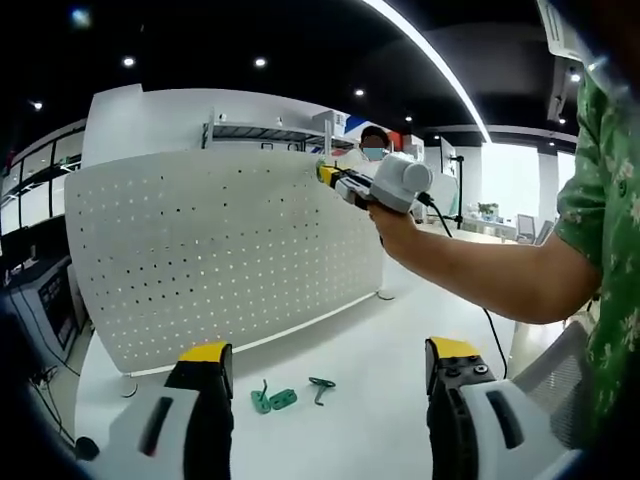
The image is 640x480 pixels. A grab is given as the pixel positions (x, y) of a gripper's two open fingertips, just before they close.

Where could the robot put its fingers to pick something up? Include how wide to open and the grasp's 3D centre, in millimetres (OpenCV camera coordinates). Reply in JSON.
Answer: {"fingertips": [[239, 395], [281, 398]], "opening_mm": 68, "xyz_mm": [-101, 234, 252]}

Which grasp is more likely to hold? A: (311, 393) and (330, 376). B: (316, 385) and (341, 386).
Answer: A

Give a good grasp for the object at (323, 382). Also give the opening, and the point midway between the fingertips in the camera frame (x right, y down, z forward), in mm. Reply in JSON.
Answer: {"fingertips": [[317, 394], [326, 376]], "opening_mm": 42, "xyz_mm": [-5, 227, 289]}

